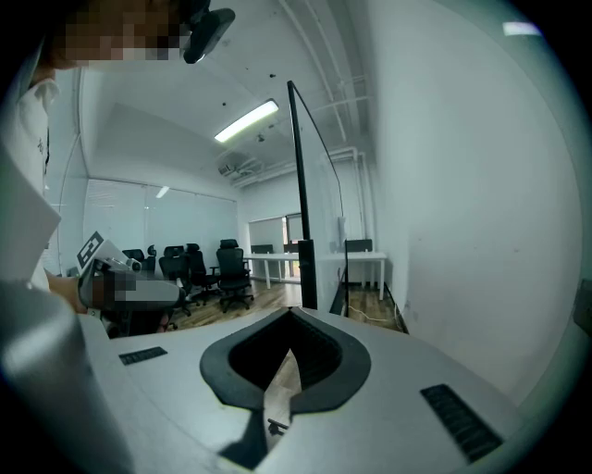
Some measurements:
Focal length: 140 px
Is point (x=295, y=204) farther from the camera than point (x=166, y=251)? yes
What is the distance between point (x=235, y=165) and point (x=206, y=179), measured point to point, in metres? approximately 1.0 m
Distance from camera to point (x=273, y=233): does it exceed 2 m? yes
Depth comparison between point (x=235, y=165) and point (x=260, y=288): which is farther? point (x=235, y=165)
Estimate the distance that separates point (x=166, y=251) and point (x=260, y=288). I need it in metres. approximately 2.0 m
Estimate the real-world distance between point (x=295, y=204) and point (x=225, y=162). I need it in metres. approximately 2.3 m
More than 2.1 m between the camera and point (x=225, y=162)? yes
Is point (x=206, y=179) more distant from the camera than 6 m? no
